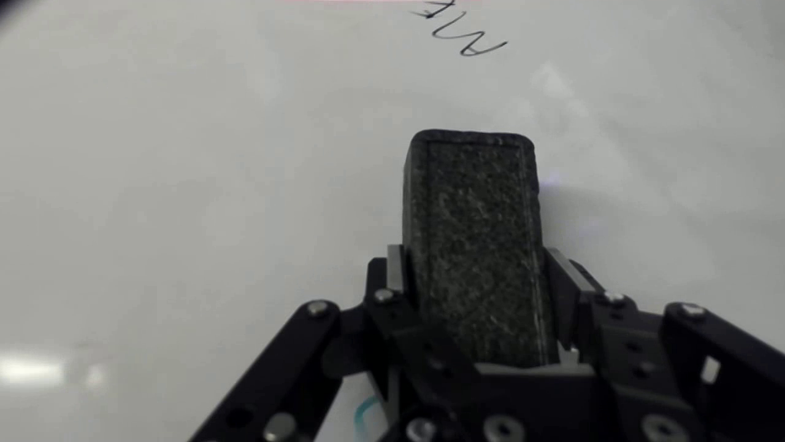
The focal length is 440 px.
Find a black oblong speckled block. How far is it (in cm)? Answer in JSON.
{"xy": [473, 231], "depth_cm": 15.0}
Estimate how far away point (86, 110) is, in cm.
16.6
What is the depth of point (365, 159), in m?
0.199
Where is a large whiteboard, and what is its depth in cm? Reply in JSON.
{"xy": [211, 120], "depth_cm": 18.0}
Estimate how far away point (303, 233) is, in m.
0.177
